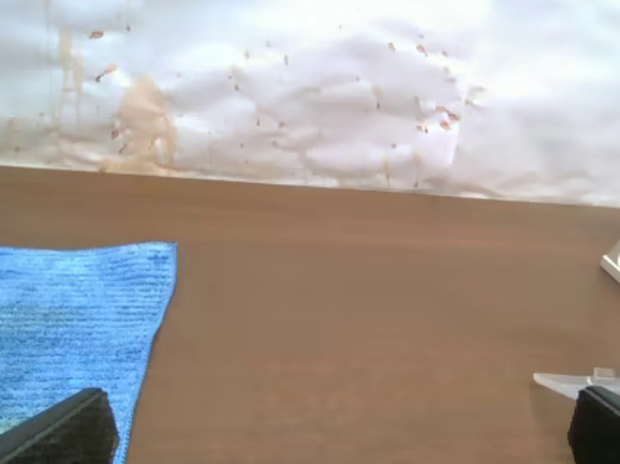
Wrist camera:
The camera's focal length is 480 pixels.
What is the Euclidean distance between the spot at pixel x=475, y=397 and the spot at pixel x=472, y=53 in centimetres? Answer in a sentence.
In the real scene, the spot at pixel x=475, y=397 and the spot at pixel x=472, y=53 are separated by 41.7 cm, point to point.
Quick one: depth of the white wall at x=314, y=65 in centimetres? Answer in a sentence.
From the viewpoint of this photo, the white wall at x=314, y=65 is 55.7 cm away.
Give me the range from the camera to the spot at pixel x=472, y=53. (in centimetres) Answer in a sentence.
From the lens, the spot at pixel x=472, y=53 is about 56.7 cm away.
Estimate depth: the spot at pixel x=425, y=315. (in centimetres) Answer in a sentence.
The camera is separated from the spot at pixel x=425, y=315 by 40.5 cm.
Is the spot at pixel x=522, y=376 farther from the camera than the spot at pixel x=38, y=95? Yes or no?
No
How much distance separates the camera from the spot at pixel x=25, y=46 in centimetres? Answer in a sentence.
Seen from the camera, the spot at pixel x=25, y=46 lies at a depth of 52.4 cm.
